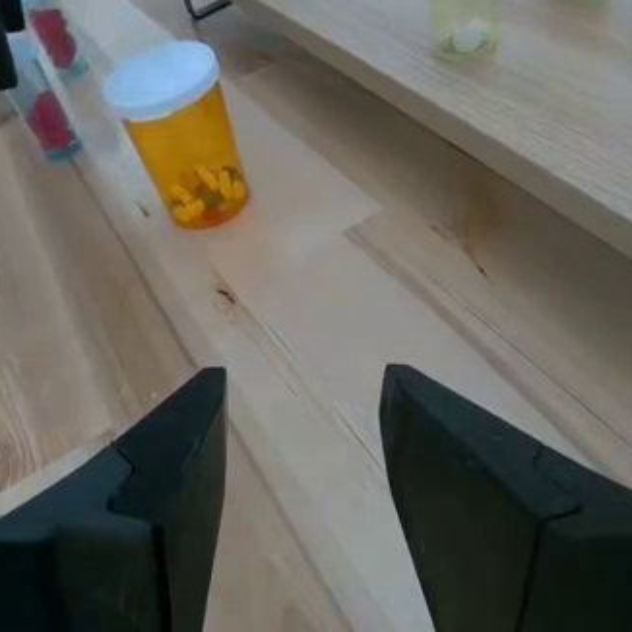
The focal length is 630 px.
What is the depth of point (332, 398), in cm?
20.4
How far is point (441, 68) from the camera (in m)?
0.24
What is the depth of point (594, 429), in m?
0.18
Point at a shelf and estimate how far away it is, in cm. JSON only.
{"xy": [549, 109], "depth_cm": 20.2}
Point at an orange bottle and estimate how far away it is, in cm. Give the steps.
Location: (181, 138)
Edges: (145, 47), (230, 217)
Apparent size = √((230 - 145)² + (217 - 47)²) = 190 px
True size ≈ 7.9 cm
Depth = focal length · true size / apparent size = 630 · 7.9 / 190 = 26.2 cm
